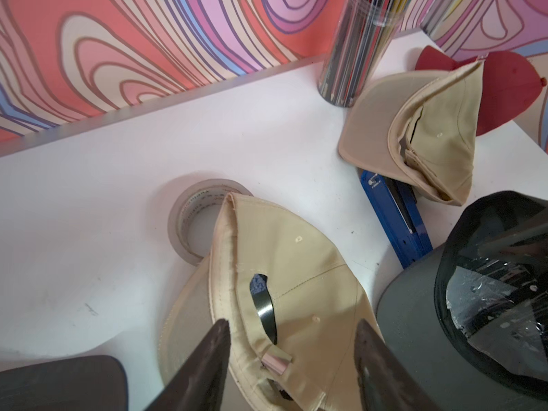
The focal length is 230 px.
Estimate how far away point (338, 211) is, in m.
0.34
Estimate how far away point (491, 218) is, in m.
0.30
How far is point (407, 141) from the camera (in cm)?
33.6
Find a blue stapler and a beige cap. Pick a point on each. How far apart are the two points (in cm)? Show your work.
Blue stapler: pixel (389, 194), depth ~ 33.3 cm
Beige cap: pixel (408, 137), depth ~ 34.3 cm
Gap across the image ~ 8.6 cm
Depth gap = 34.3 - 33.3 = 1.0 cm
Total distance = sqrt(gap across the image**2 + depth gap**2) = sqrt(8.6**2 + 1.0**2) = 8.7 cm
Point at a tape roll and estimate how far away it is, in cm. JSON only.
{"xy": [204, 194], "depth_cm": 27.1}
